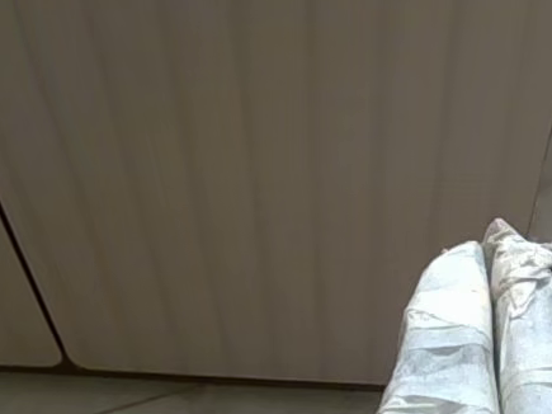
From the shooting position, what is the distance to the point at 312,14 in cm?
53.6

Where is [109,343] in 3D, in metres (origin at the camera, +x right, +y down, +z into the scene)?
(-0.157, 0.134, 0.822)

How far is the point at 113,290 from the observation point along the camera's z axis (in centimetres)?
75.9

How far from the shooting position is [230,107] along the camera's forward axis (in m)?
0.60

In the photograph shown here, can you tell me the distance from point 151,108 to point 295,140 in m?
0.10

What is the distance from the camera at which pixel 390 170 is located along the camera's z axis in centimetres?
61.5

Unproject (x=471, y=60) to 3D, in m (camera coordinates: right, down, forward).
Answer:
(0.130, -0.096, 0.538)

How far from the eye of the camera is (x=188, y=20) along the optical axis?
554 mm

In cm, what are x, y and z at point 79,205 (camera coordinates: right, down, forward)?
(-15.1, 0.1, 68.7)

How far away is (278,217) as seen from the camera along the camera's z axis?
66.7 centimetres

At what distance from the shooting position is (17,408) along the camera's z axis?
2.900 ft

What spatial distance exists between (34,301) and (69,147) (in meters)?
0.20

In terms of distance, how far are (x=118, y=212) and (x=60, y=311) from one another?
0.520ft

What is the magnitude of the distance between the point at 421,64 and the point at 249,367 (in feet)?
1.29

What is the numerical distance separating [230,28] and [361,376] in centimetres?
39.8

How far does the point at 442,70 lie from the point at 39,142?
11.84 inches

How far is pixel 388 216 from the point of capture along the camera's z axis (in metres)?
0.65

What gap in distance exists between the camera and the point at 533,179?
597 millimetres
